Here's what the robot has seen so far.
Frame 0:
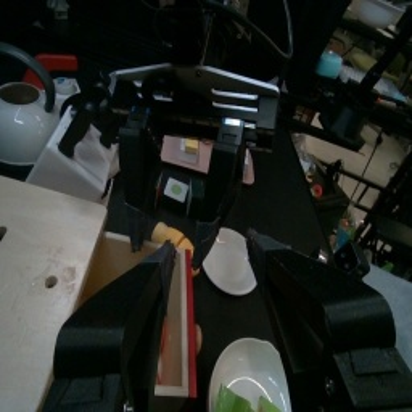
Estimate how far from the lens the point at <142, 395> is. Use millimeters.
96 millimeters.
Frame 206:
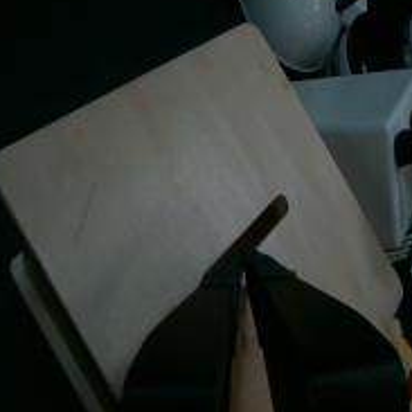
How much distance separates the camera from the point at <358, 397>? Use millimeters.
67 millimeters.
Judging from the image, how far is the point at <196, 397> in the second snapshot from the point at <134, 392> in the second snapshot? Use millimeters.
13 millimeters.
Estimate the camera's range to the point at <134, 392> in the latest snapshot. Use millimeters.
71 millimeters.
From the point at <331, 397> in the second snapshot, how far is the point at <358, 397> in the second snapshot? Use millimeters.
6 millimeters.
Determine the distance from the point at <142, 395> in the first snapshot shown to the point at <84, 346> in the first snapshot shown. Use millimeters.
39 millimeters.
